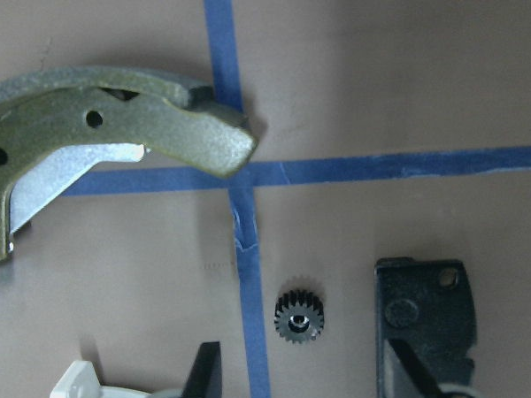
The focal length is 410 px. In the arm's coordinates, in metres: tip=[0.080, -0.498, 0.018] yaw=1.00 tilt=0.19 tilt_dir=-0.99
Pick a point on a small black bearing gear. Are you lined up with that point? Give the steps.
Small black bearing gear: pixel (299, 316)
Where the gripper would land: (301, 336)
Gap right in the picture: about -0.001 m
Gap up in the picture: about 0.007 m
Picture right, in the arm's axes = (cos(yaw), sin(yaw)) = (cos(1.00), sin(1.00)) = (0.540, 0.841)
Picture up, in the arm's axes = (-sin(yaw), cos(yaw)) = (-0.841, 0.540)
Move = gap right * picture right + gap up * picture up = -0.001 * (0.540, 0.841) + 0.007 * (-0.841, 0.540) = (-0.006, 0.003) m
New position = tip + move = (0.080, -0.498) + (-0.006, 0.003) = (0.074, -0.495) m
Length of the move = sqrt((-0.006)^2 + 0.003^2) = 0.007 m
Lined up (within 0.02 m)? 0.007 < 0.02, so yes
